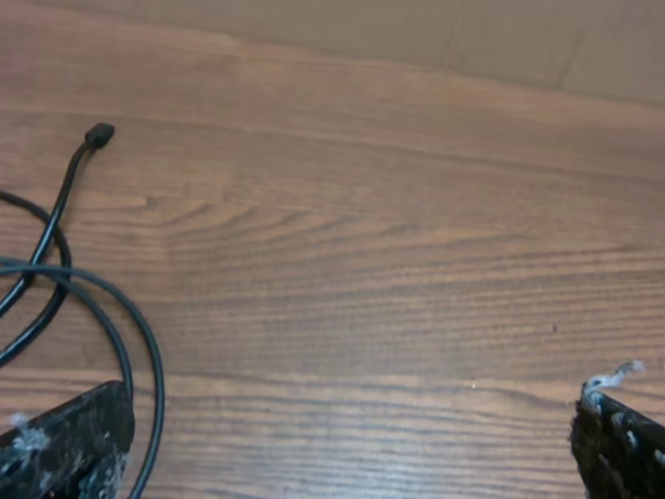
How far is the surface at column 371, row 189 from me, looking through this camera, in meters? 0.342 meters.
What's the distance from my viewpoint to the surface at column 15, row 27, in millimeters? It's roughly 421 millimeters from the lens.
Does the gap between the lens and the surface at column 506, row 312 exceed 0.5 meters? No
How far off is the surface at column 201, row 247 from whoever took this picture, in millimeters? Looks like 281 millimeters.
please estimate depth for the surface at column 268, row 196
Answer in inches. Depth: 12.6 inches.
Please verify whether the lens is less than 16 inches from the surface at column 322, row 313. Yes
